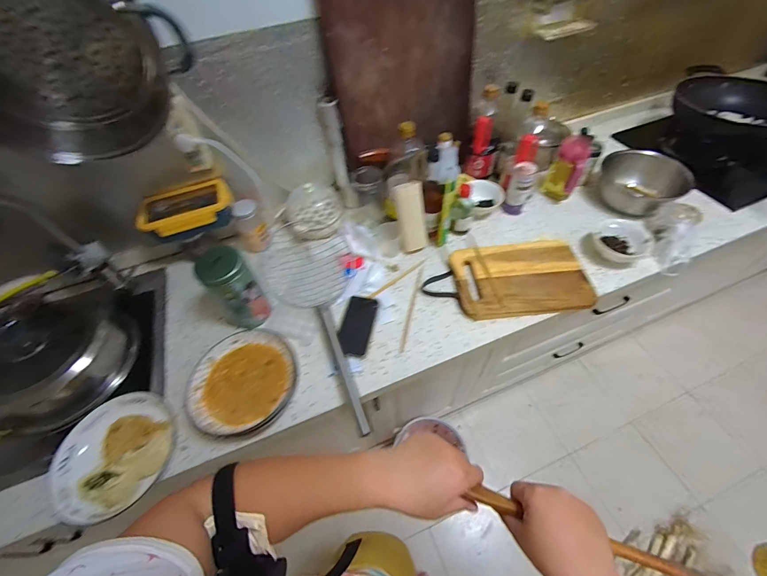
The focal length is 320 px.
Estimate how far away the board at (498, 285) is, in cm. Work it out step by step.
Edges: (423, 289), (584, 273)
True size ≈ 38.2 cm
Apparent size = sqrt((584 - 423)^2 + (289 - 273)^2) = 162 px
Depth = focal length * true size / apparent size = 320 * 38.2 / 162 = 75.5 cm
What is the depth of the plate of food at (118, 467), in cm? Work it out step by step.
Edges: (166, 404), (55, 516)
True size ≈ 27.4 cm
Apparent size = sqrt((166 - 55)^2 + (516 - 404)^2) = 158 px
Depth = focal length * true size / apparent size = 320 * 27.4 / 158 = 55.5 cm
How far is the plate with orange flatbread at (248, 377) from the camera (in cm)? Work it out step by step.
Edges: (188, 383), (296, 383)
True size ≈ 21.3 cm
Apparent size = 296 - 188 = 108 px
Depth = focal length * true size / apparent size = 320 * 21.3 / 108 = 63.1 cm
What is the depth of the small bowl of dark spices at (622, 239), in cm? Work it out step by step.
Edges: (591, 240), (653, 240)
True size ≈ 15.0 cm
Apparent size = 653 - 591 = 62 px
Depth = focal length * true size / apparent size = 320 * 15.0 / 62 = 77.4 cm
